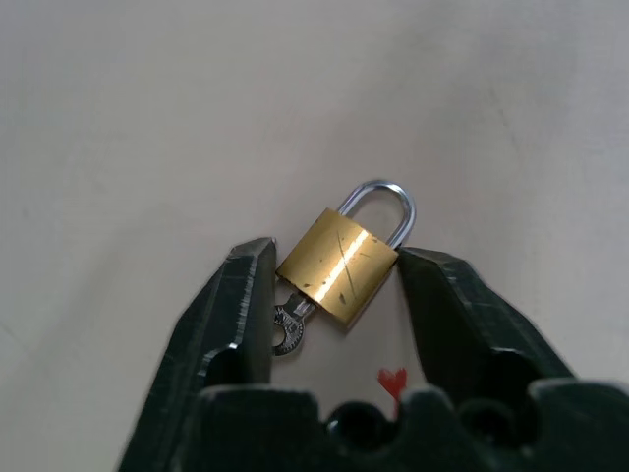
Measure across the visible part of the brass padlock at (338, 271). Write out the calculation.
Actual size ≈ 2.3 cm
Edges: (301, 241), (371, 297)
Apparent size = √((371 − 301)² + (297 − 241)²) = 90 px
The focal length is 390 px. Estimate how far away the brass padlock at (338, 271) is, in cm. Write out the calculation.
Distance = focal length × actual size ÷ apparent size = 390 × 2.3 ÷ 90 = 10.0 cm
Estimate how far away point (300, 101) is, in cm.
12.2
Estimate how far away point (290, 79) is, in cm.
12.4
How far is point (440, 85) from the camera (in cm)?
12.7
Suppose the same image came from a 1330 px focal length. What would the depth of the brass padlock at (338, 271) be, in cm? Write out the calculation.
Distance = focal length × actual size ÷ apparent size = 1330 × 2.3 ÷ 90 = 34.0 cm
